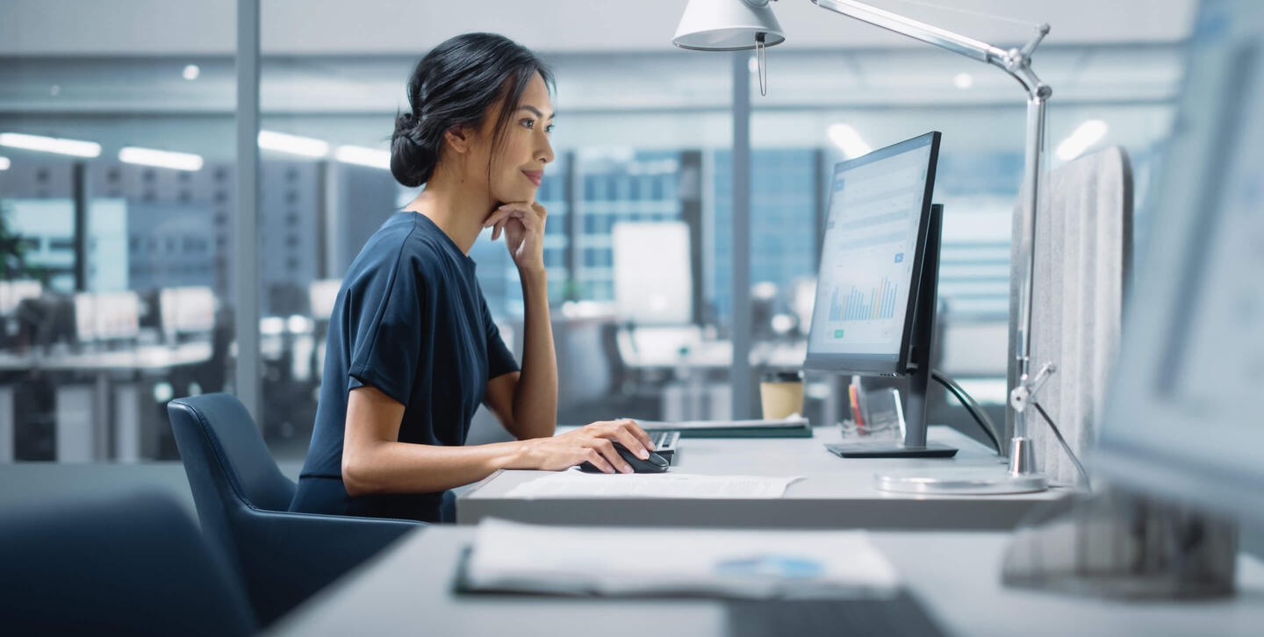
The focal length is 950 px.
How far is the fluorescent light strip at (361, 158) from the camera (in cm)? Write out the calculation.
Edge pixels: (334, 151), (389, 160)
Real size ≈ 21.9 cm
Size in pixels = √((389 - 334)² + (160 - 151)²) = 56 px
Depth = focal length × real size / size in pixels = 950 × 21.9 / 56 = 371.5 cm
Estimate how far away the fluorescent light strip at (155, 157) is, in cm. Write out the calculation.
Edge pixels: (118, 153), (203, 164)
Real size ≈ 33.8 cm
Size in pixels = √((203 - 118)² + (164 - 153)²) = 86 px
Depth = focal length × real size / size in pixels = 950 × 33.8 / 86 = 373.4 cm
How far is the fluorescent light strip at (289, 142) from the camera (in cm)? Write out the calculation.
Edge pixels: (258, 138), (329, 151)
Real size ≈ 28.3 cm
Size in pixels = √((329 - 258)² + (151 - 138)²) = 72 px
Depth = focal length × real size / size in pixels = 950 × 28.3 / 72 = 373.4 cm
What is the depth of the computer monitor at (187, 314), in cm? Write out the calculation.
Edge pixels: (159, 309), (216, 309)
Real size ≈ 22.5 cm
Size in pixels = 216 - 159 = 57 px
Depth = focal length × real size / size in pixels = 950 × 22.5 / 57 = 375.0 cm
